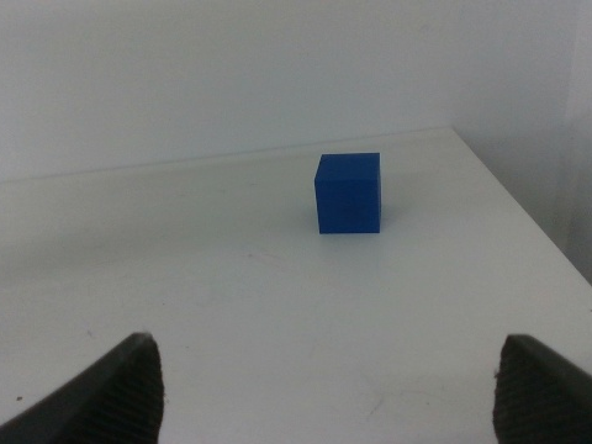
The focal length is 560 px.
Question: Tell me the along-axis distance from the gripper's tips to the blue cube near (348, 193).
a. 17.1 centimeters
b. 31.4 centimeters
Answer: b

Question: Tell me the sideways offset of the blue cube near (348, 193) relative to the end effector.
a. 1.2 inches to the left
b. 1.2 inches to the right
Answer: b

